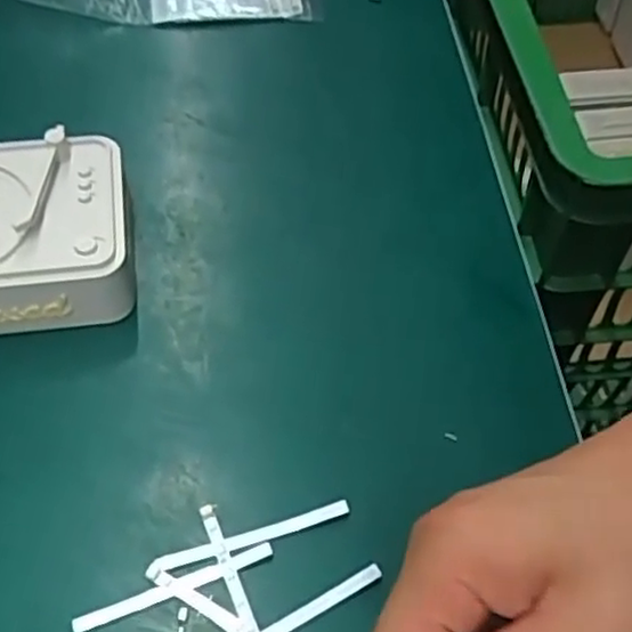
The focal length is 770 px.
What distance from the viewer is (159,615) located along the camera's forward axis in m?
0.322

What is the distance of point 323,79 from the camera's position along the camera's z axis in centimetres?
50.9

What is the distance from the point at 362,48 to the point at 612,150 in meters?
0.382

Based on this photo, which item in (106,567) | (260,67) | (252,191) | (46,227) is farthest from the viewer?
(260,67)

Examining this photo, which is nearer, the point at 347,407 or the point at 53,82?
the point at 347,407

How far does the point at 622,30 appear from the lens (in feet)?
3.189

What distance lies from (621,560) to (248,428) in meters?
0.194

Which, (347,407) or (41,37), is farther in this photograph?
(41,37)

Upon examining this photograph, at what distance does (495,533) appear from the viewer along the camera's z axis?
0.230 metres

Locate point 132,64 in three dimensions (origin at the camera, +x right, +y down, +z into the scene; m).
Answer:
(-0.123, -0.169, 0.518)

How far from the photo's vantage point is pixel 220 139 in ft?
1.579

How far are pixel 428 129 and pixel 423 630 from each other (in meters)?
0.345

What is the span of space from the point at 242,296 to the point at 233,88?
0.159 meters

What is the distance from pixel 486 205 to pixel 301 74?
0.493 ft

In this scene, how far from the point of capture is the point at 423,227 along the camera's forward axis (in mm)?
466

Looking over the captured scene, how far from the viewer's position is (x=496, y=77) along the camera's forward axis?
1.618 ft

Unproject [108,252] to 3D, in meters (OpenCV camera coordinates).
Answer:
(-0.102, -0.031, 0.376)

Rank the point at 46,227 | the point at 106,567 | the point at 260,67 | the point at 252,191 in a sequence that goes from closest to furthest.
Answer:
the point at 106,567 → the point at 46,227 → the point at 252,191 → the point at 260,67

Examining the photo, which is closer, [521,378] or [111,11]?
[521,378]

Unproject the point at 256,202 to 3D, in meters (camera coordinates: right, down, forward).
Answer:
(-0.036, -0.067, 0.458)

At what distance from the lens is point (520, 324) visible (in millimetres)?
417

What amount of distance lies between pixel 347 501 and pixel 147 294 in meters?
0.154

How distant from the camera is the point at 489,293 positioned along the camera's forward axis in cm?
43.3
